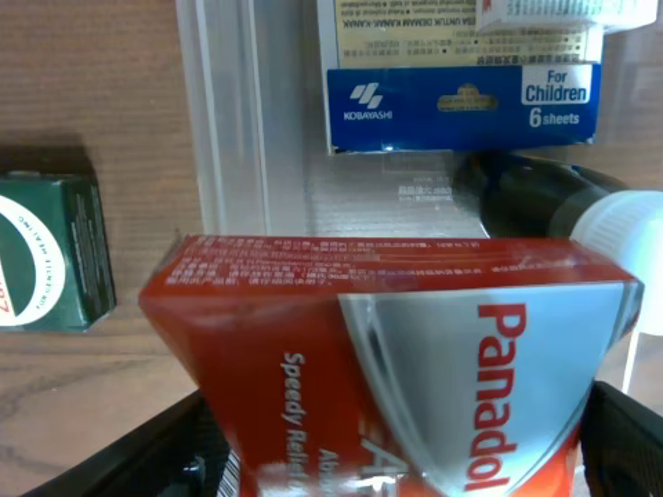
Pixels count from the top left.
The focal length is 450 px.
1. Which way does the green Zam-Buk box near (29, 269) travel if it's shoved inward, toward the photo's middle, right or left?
right
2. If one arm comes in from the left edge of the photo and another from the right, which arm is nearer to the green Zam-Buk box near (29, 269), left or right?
left
